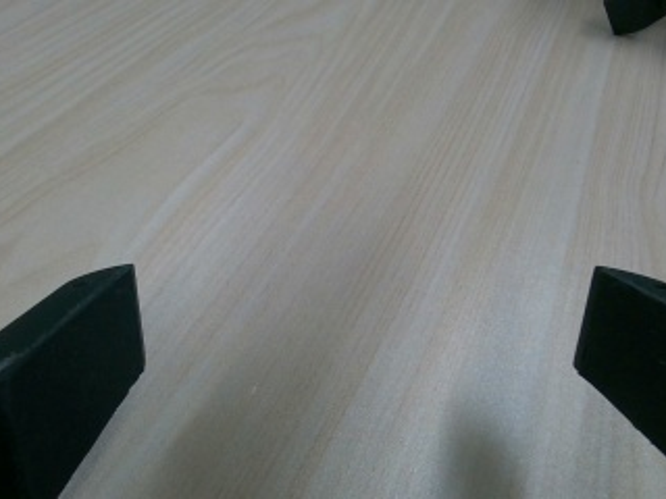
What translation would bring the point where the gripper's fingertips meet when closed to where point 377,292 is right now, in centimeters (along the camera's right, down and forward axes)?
(0.7, 0.5, 2.1)

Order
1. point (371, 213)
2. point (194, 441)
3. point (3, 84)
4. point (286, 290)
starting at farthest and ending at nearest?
point (3, 84)
point (371, 213)
point (286, 290)
point (194, 441)

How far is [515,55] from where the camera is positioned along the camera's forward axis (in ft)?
0.714

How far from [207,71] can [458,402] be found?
0.160 metres

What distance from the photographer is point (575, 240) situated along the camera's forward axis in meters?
0.153

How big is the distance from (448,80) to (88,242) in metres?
0.159

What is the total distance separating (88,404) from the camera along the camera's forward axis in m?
0.069

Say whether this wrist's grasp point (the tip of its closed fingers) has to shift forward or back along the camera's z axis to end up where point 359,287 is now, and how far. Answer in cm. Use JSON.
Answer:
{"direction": "forward", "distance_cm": 2.1}

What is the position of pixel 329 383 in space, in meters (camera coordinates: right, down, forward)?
(-0.001, 0.035, 0.117)

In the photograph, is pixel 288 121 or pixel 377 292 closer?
pixel 377 292

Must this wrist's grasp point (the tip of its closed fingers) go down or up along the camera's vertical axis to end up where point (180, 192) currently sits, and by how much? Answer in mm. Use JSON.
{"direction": "up", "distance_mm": 27}

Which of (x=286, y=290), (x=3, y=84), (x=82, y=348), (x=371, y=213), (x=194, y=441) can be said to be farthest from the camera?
(x=3, y=84)

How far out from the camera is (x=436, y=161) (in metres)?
0.170

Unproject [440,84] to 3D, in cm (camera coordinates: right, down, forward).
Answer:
(4.7, -7.2, 19.9)

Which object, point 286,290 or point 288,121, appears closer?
point 286,290

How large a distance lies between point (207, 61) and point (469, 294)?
146 millimetres

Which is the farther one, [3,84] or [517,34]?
[517,34]

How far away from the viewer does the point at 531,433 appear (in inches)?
4.52

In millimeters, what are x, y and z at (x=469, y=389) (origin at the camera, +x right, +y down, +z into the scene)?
(36, 37, 120)

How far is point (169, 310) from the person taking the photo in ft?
0.409

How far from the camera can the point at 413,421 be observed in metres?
0.114

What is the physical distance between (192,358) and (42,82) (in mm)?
138

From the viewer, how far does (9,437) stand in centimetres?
5.4

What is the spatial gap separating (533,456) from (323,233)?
0.274ft

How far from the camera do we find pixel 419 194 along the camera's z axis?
159 millimetres

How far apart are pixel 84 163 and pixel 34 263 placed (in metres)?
0.042

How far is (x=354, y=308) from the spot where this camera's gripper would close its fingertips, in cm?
1.9
